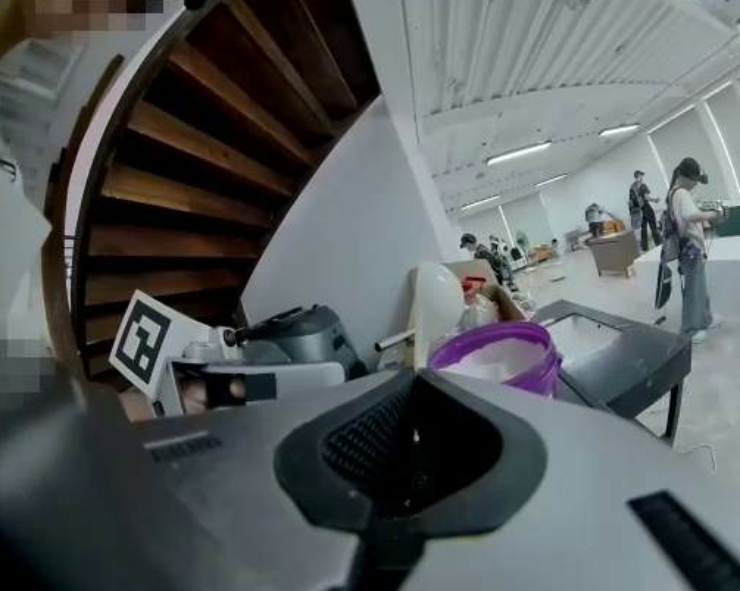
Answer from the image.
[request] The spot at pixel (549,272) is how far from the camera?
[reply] It's roughly 3.804 meters from the lens.
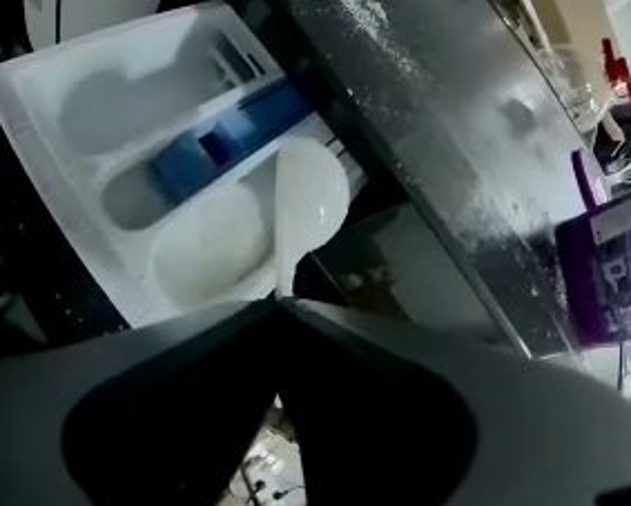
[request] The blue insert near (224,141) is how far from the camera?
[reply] It's roughly 0.181 meters from the lens.
